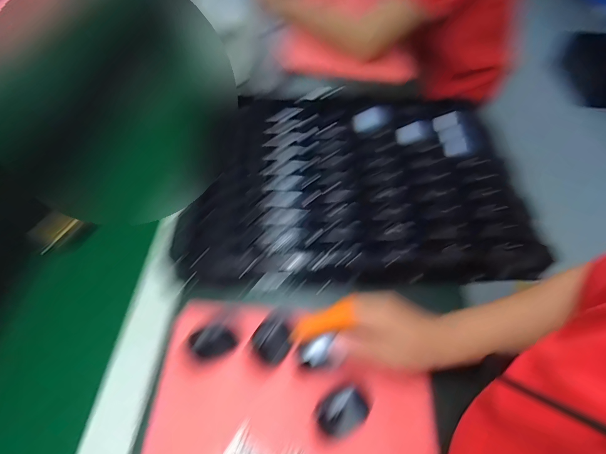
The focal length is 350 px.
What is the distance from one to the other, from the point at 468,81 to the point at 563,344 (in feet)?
2.687

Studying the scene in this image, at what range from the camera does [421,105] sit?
1.944ft

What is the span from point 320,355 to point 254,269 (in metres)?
0.138

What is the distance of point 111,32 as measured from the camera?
57.0cm

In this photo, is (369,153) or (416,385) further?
(369,153)

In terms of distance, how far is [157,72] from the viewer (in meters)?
0.596

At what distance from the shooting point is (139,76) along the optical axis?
0.601 metres

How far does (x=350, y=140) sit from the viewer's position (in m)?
0.524

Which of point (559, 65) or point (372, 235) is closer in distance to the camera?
point (372, 235)

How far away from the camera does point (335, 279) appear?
1.393ft

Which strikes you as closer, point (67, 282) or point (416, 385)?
point (416, 385)

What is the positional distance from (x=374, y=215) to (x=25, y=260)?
1.737 ft

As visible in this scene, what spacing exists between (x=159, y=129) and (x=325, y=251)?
1.275 feet

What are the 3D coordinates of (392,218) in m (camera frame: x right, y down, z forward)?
(0.119, -0.011, 0.451)

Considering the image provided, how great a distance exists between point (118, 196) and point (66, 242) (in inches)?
4.11

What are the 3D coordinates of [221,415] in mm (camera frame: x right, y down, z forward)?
(-74, 176, 337)

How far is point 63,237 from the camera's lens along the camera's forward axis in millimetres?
611

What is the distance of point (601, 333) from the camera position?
20.6cm

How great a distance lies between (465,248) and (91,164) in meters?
0.605

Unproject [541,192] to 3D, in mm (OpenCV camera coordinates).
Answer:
(1236, -180, 1690)

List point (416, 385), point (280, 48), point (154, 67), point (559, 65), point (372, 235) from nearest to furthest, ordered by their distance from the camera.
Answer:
point (416, 385)
point (372, 235)
point (154, 67)
point (280, 48)
point (559, 65)

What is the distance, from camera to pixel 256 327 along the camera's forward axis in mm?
375

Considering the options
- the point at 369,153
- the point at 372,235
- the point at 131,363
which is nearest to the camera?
the point at 131,363
